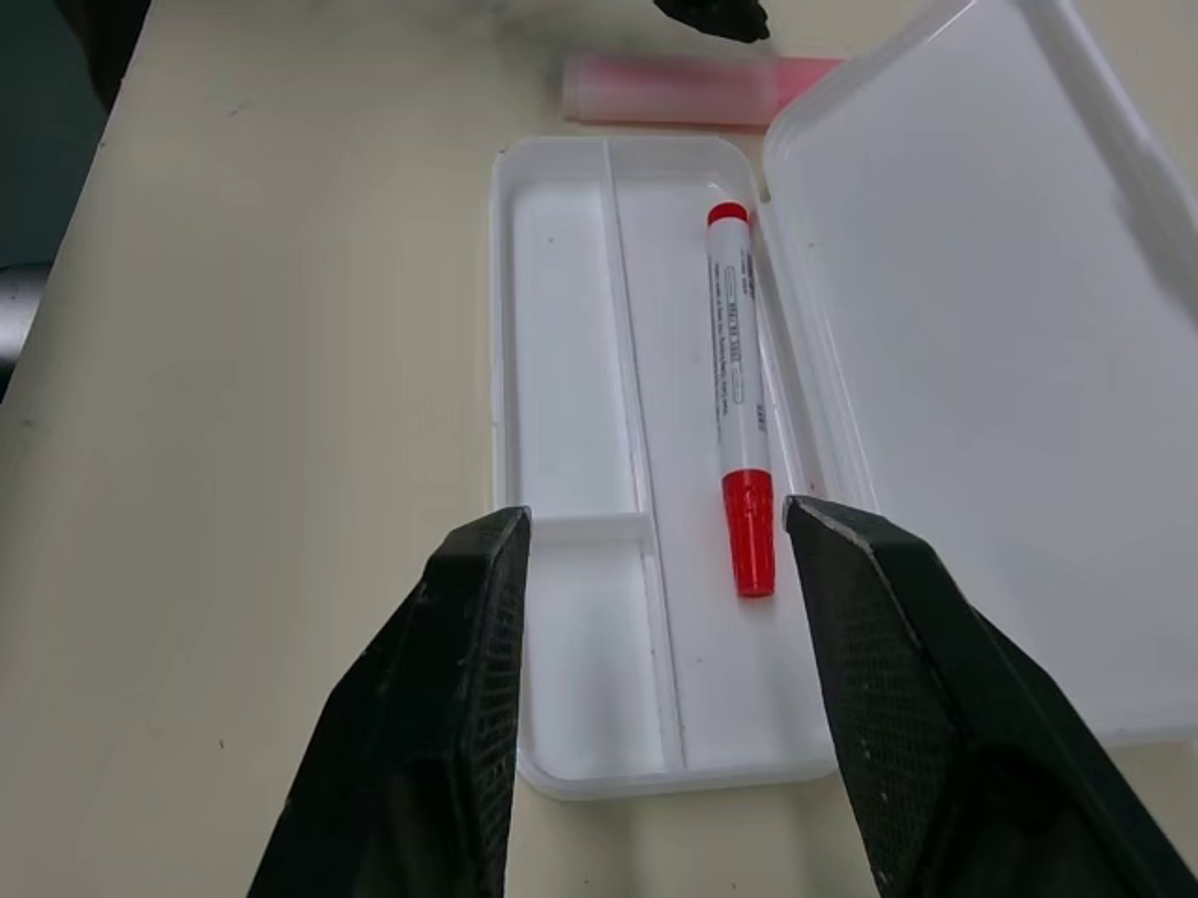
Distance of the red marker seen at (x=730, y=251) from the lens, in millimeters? 231 millimeters
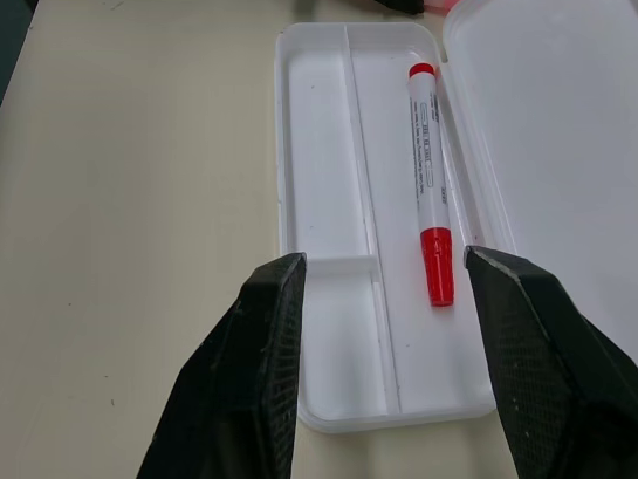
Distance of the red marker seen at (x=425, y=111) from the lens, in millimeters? 230 millimeters
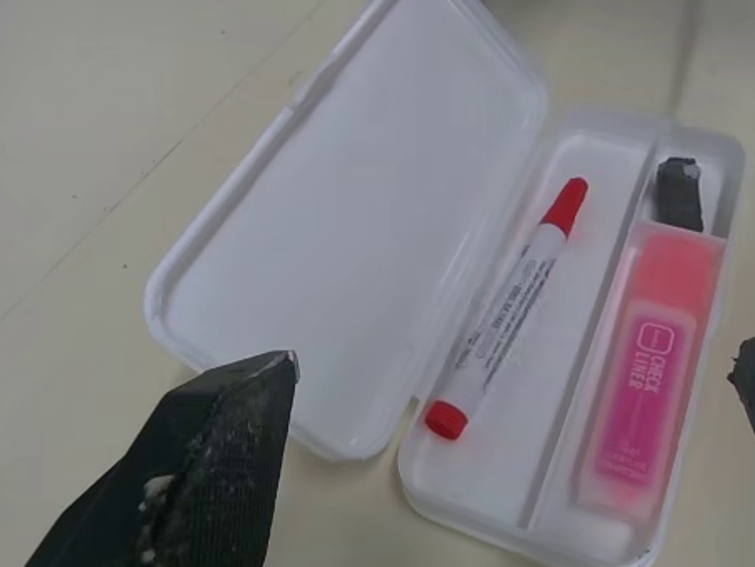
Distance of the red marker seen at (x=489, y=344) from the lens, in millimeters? 238 millimeters
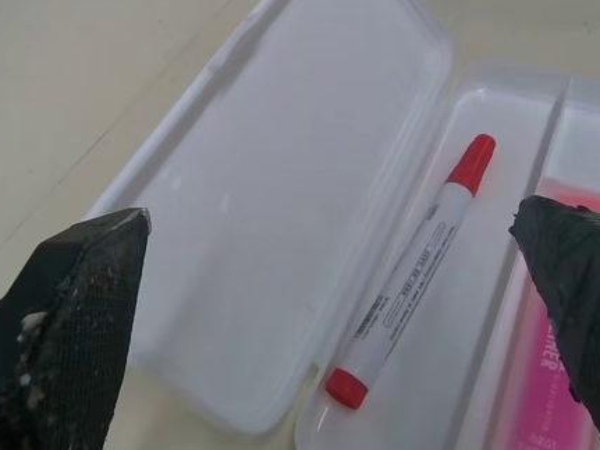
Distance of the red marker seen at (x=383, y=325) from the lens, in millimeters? 195 millimeters
